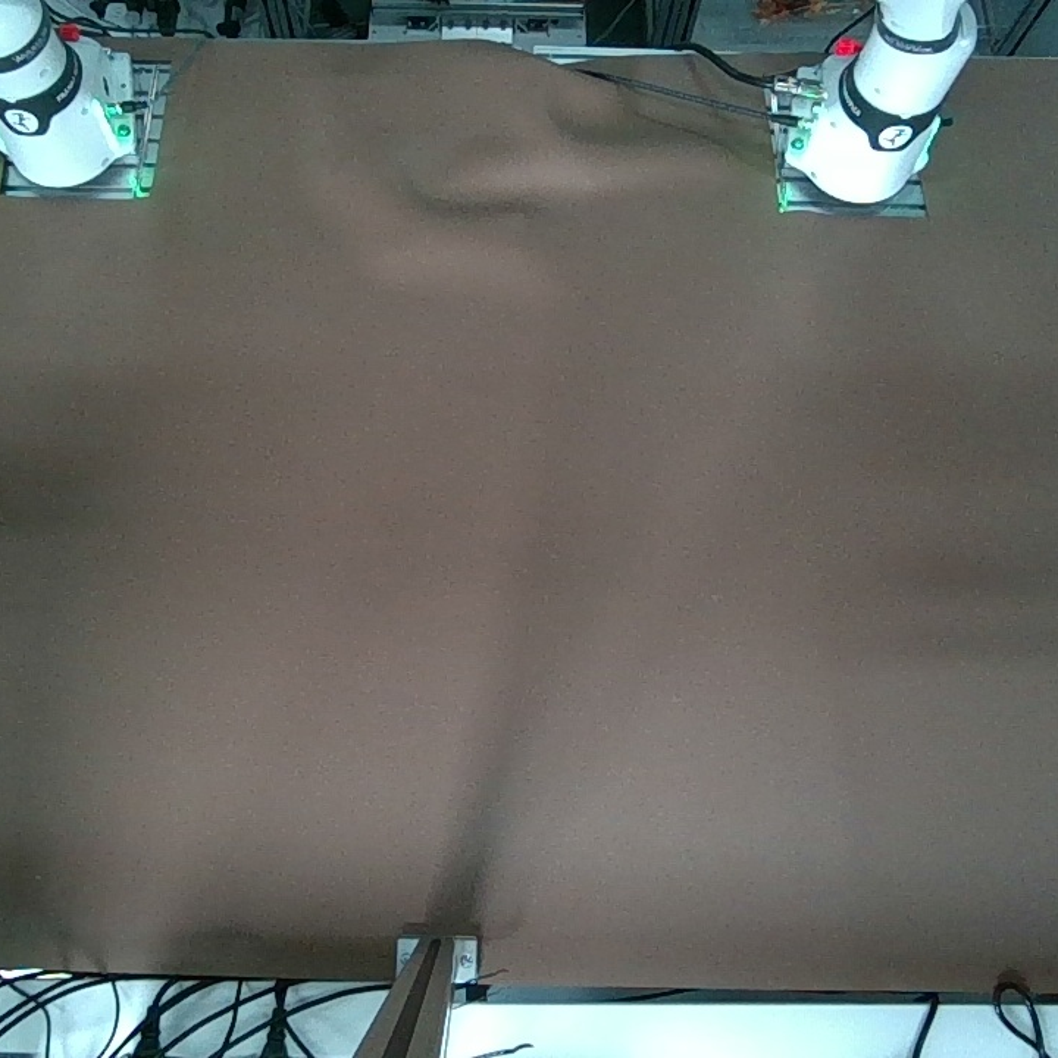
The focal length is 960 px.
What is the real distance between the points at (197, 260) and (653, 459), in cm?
62.5
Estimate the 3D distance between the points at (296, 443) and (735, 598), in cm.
54.1
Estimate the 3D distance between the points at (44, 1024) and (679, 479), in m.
0.882
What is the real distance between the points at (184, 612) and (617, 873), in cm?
54.7
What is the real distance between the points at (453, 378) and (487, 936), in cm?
63.1
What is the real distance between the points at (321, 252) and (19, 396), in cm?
41.0
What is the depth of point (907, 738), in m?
1.031
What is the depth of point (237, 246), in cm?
122.8
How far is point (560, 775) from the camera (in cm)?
101.9
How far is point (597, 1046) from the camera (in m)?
0.940
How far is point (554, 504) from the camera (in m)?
1.112
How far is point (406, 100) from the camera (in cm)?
128.5
